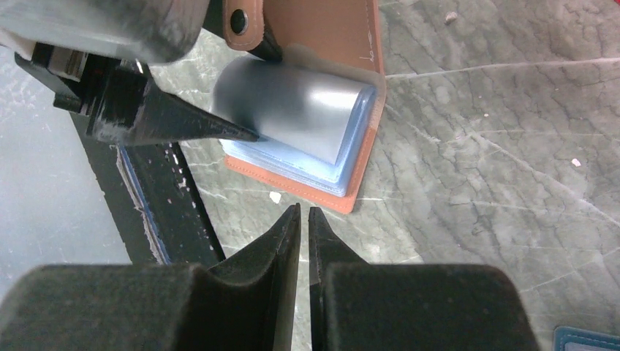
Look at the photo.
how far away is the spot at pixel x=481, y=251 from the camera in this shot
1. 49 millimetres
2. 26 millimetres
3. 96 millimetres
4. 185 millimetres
4

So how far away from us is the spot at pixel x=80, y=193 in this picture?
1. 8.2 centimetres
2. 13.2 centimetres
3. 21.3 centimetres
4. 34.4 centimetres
4

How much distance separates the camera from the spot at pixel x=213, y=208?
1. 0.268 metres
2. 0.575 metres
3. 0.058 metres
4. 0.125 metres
1

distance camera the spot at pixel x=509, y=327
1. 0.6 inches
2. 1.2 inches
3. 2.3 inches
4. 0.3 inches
2

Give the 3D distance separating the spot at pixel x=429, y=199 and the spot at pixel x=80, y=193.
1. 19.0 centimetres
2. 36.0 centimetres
2

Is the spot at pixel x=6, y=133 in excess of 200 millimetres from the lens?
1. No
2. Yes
2

